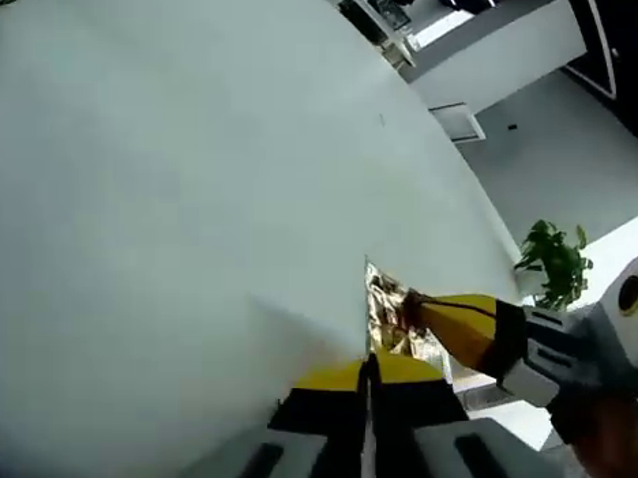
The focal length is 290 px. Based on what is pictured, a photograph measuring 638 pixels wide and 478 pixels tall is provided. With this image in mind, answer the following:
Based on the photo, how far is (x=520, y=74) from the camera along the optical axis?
79.02 inches

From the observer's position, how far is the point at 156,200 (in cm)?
13.0

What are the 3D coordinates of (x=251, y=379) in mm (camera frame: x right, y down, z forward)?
(-35, 69, 127)

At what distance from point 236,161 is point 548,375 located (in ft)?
0.745

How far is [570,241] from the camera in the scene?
5.974ft

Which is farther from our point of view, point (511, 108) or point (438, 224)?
point (511, 108)

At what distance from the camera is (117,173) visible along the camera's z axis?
117 millimetres

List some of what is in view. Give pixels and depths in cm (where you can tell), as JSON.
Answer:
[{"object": "packet", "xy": [385, 303]}, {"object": "potted plant", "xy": [552, 259], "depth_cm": 75.8}]

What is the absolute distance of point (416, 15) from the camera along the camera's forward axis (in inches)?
165.81

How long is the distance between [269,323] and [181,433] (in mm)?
77

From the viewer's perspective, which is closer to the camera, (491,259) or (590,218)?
(491,259)

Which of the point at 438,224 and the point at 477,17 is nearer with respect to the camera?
the point at 438,224

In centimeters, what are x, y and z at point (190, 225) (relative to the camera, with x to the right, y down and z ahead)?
(-6.8, -0.6, 14.1)

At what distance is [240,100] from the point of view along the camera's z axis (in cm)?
21.0

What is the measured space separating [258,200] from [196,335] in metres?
0.095

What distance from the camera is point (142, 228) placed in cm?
12.0

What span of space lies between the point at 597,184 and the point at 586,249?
0.694m

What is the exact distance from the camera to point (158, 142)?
0.466 feet
